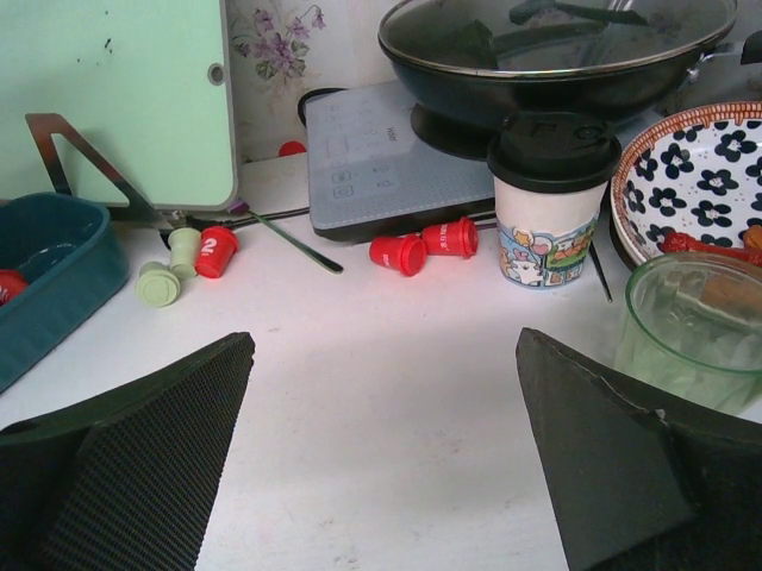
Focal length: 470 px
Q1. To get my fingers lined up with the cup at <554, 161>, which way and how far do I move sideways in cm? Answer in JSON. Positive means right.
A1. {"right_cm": 11.2}

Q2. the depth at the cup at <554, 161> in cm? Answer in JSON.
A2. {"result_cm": 29.3}

